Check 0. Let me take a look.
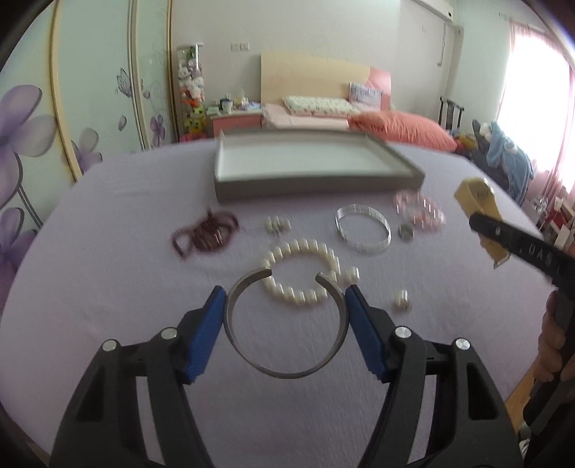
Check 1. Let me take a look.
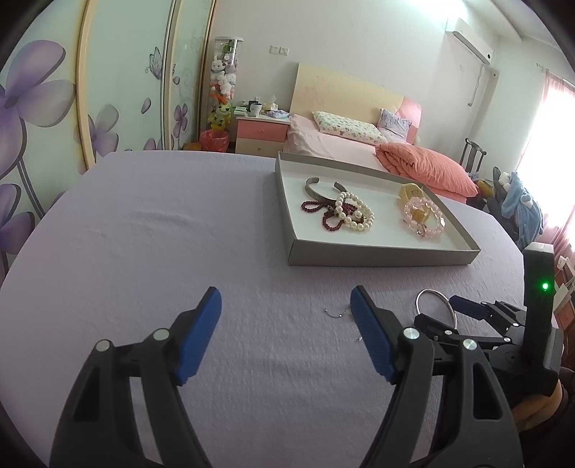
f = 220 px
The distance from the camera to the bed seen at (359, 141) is 1713 mm.
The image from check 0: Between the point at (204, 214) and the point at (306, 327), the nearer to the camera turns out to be the point at (306, 327).
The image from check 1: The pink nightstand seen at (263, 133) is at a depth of 1779 mm.
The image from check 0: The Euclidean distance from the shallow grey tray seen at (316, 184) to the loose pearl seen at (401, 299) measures 174 mm.
